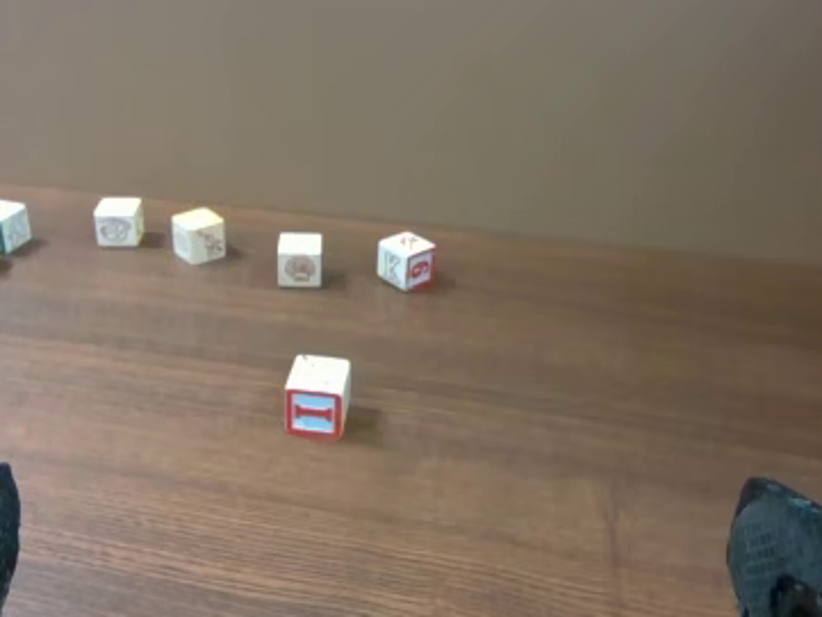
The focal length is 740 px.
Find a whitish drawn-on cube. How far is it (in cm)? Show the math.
Position in the image: (319, 381)
Edge pixels: (317, 356), (317, 438)
Size in the image = 438 − 356 = 82 px
Actual size ≈ 4.2 cm
Depth = focal length × actual size / size in the image = 740 × 4.2 / 82 = 37.9 cm
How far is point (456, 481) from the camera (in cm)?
35.9
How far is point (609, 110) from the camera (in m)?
0.574
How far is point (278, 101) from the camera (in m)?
0.613
